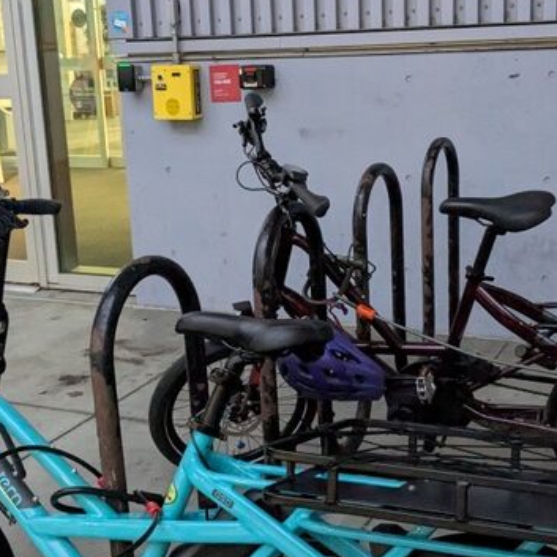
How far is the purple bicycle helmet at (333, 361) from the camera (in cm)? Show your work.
Edge pixels: (278, 371), (385, 371)
True size ≈ 34.7 cm
Apparent size = 385 - 278 = 107 px
Focal length ≈ 970 px
Depth = focal length × true size / apparent size = 970 × 34.7 / 107 = 314.6 cm
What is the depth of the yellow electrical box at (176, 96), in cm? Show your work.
Edge pixels: (176, 63), (176, 121)
True size ≈ 31.9 cm
Apparent size = 121 - 63 = 58 px
Depth = focal length × true size / apparent size = 970 × 31.9 / 58 = 533.5 cm
